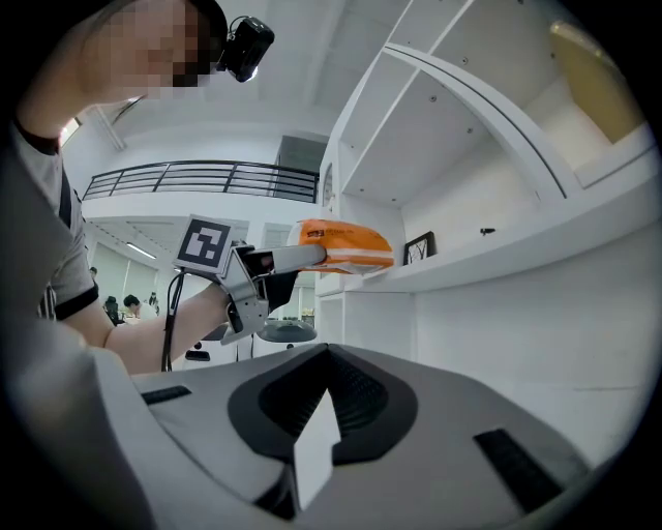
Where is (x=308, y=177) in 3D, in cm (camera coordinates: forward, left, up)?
(245.5, 38.5, 148.4)

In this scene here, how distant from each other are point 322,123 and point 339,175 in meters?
3.211

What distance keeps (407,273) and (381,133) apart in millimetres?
312

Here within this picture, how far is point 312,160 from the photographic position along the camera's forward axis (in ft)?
9.341

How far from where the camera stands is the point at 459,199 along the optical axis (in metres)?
0.313

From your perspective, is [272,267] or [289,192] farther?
[289,192]

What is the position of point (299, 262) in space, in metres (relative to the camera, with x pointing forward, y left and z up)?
(0.187, 0.039, 0.002)

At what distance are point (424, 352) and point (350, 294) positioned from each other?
286mm

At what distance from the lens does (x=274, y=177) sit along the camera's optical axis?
2341mm

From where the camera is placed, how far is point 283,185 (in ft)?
7.739

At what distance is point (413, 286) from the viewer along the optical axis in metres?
0.305

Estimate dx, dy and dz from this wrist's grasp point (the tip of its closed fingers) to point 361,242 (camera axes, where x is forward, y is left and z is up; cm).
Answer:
(11.5, -5.1, 8.4)

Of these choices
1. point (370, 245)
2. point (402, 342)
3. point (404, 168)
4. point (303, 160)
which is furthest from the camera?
point (303, 160)

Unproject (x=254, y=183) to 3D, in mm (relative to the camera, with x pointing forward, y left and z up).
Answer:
(2241, 1248, 1318)

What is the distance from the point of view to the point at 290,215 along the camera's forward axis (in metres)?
2.026

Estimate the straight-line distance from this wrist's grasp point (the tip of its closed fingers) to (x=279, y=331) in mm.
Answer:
1093

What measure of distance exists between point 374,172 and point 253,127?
362.8cm

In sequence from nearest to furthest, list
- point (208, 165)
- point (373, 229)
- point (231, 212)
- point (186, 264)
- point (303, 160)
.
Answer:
point (186, 264) < point (373, 229) < point (231, 212) < point (208, 165) < point (303, 160)

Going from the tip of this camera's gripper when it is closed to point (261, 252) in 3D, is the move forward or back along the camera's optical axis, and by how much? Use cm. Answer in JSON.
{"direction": "forward", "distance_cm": 6.6}

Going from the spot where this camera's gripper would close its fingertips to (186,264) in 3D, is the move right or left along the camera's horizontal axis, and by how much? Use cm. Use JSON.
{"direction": "left", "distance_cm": 14.4}

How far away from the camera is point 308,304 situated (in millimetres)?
5478

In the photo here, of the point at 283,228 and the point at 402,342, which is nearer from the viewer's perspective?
the point at 402,342

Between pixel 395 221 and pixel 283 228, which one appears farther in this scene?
pixel 283 228

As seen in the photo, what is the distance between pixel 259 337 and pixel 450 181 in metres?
1.341

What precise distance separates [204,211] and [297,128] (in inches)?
92.78

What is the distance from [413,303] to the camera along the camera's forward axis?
443 millimetres

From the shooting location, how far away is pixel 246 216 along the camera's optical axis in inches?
74.40
